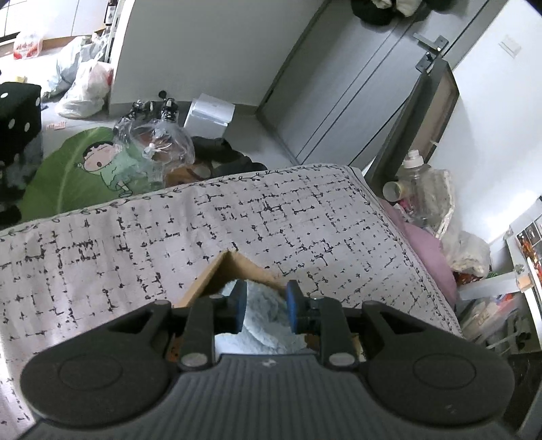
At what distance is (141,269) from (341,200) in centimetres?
38.3

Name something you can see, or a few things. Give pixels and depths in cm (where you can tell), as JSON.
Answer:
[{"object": "clear bag", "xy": [159, 146]}, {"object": "bottle", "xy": [415, 183], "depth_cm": 67.6}, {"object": "green cartoon cushion", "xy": [85, 169], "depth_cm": 74.8}, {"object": "bed", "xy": [305, 217], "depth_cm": 41.5}]

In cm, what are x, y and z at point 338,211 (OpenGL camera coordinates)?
(13.0, 2.8, -46.0)

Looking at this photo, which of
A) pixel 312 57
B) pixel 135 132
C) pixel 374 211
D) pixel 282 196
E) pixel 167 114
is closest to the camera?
pixel 282 196

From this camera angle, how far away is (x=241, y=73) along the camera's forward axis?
1.196 m

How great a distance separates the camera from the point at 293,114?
1.330 meters

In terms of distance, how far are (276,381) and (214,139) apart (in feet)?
3.706

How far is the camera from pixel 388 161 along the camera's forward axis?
2.116ft

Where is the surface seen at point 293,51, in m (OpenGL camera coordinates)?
(0.146, 1.013, -1.198)

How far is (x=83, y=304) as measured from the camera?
19.6 centimetres

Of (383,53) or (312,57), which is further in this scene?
(312,57)

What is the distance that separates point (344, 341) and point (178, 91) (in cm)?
133.8

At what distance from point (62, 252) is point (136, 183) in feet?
2.308

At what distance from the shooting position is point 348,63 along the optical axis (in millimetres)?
998

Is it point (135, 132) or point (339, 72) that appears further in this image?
point (339, 72)

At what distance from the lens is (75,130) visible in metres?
0.809

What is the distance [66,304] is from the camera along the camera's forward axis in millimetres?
186

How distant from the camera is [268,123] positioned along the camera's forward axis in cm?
147.3
